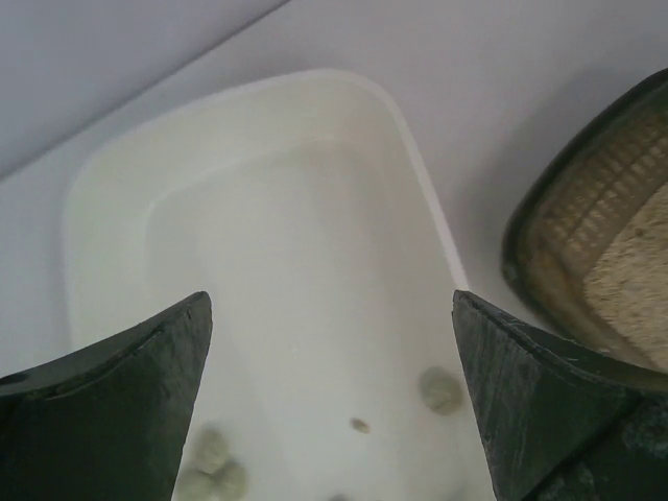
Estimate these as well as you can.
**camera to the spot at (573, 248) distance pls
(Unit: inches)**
Roughly 12.4 in

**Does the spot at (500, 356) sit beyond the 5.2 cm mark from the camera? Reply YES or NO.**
YES

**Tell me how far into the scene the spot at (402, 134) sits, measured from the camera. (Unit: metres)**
Roughly 0.334 m

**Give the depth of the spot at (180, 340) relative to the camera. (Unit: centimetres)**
Roughly 11.9 cm

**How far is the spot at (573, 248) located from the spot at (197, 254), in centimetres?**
Roughly 35.8 cm

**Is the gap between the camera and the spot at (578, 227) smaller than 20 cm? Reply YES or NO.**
NO

